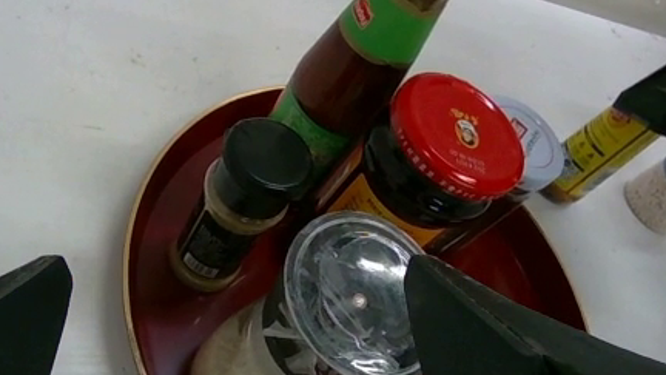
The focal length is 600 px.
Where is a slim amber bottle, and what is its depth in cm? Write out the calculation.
Location: (603, 141)
Edges: (576, 131), (609, 175)
Span in the image = √((609 - 576)² + (175 - 131)²) = 55 px
Real span ≈ 4.0 cm
Depth = focal length · real span / span in the image = 600 · 4.0 / 55 = 43.6 cm
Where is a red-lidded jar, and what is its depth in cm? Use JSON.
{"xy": [450, 141], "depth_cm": 25.6}
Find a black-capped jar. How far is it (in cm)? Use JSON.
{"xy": [252, 187], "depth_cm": 24.8}
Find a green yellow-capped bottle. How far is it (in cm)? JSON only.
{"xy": [366, 56], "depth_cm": 27.8}
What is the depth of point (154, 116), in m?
0.384
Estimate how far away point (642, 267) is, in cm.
48.6
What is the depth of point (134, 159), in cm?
36.1
